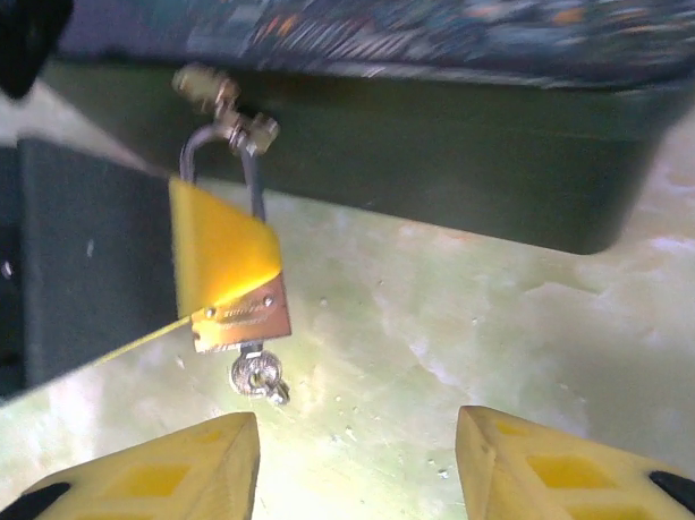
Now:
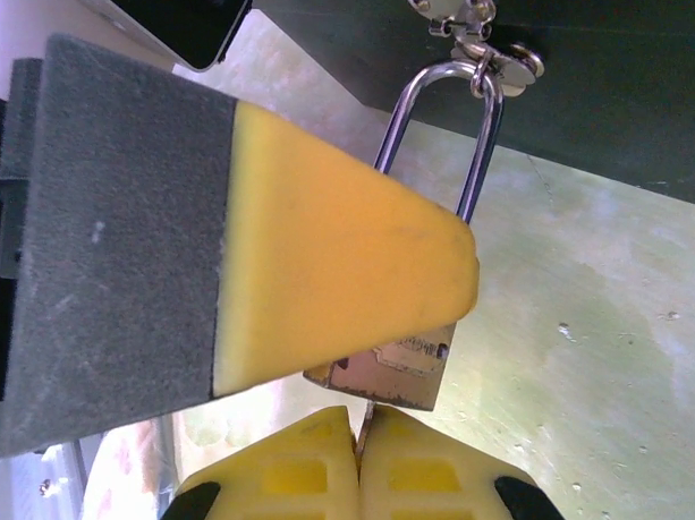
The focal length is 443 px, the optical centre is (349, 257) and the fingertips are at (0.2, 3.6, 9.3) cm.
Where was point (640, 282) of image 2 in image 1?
[363, 265]
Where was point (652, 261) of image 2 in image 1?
[368, 252]
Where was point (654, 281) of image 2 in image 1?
[370, 264]
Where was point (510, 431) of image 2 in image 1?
[296, 375]
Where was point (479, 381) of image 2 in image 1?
[274, 349]
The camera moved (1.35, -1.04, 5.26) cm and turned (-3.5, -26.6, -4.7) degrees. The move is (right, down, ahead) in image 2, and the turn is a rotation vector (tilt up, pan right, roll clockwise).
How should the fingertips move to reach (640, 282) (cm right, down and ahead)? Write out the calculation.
Same point in image 1: (363, 265)
Lens distortion: too large to triangulate
Depth ≈ 11.9 cm
Right of the camera = (x - centre x) × depth / focal length = (640 - 349) × 11.9 / 443 = 7.8 cm
Down from the camera = (y - centre y) × depth / focal length = (282 - 257) × 11.9 / 443 = 0.7 cm
Offset = (right, down, depth) - fingertips = (7.8, 0.7, 11.9) - (0.2, 3.6, 9.3) = (7.6, -2.9, 2.6) cm
Between the fingers? no
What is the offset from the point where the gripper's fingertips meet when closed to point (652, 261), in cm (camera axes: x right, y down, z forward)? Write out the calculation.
Same point in image 1: (368, 252)
Lens distortion: small
Corrected for the turn = (368, 252) rotated by (3.5, 26.6, 4.7) degrees = (597, 233)
Disparity in x = 597 - 652 = -55 px
Pixels from centre = 597 - 349 = 248 px
Depth = (focal length × move right - pixels from centre × move ahead) / disparity = (443 × 1.35 - 248 × 5.26) / (-55) = (598.05 - 1304.48) / (-55) = -706.43 / (-55) = 12.8 cm
Right of the camera = (x - centre x) × depth / focal length = (652 - 349) × 12.8 / 443 = 8.8 cm
Down from the camera = (y - centre y) × depth / focal length = (261 - 257) × 12.8 / 443 = 0.1 cm
Offset = (right, down, depth) - fingertips = (8.8, 0.1, 12.8) - (0.2, 3.6, 9.3) = (8.6, -3.5, 3.5) cm
Between the fingers? no
